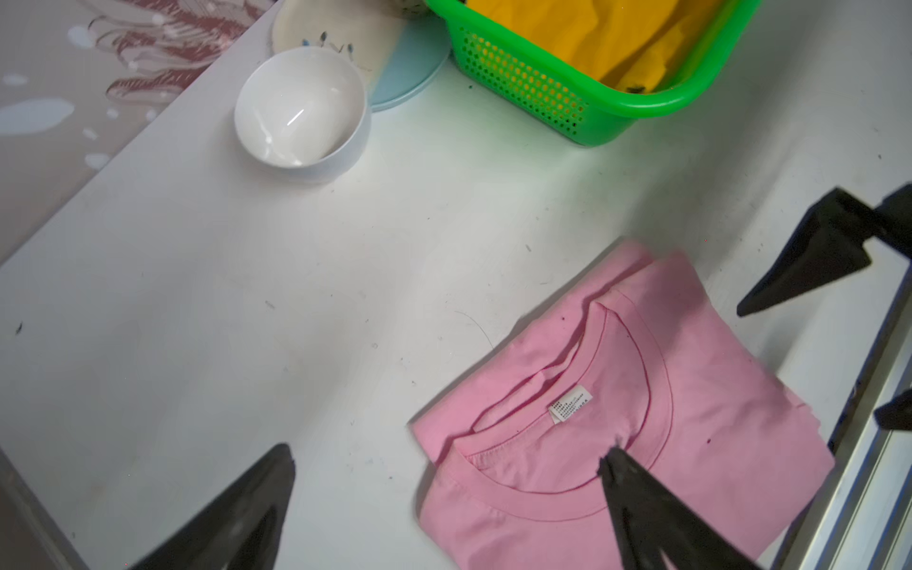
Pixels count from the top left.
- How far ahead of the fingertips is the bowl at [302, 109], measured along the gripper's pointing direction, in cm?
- approx. 28.6 centimeters
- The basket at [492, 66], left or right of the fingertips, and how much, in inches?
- right by 1.5 inches
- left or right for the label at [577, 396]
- right
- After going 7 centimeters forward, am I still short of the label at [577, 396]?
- yes
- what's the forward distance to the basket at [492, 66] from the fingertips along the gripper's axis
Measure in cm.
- approx. 29.6 centimeters
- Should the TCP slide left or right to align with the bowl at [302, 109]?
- left
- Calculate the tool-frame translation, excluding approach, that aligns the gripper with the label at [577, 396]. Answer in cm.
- right by 10.7 centimeters, down by 11.7 centimeters
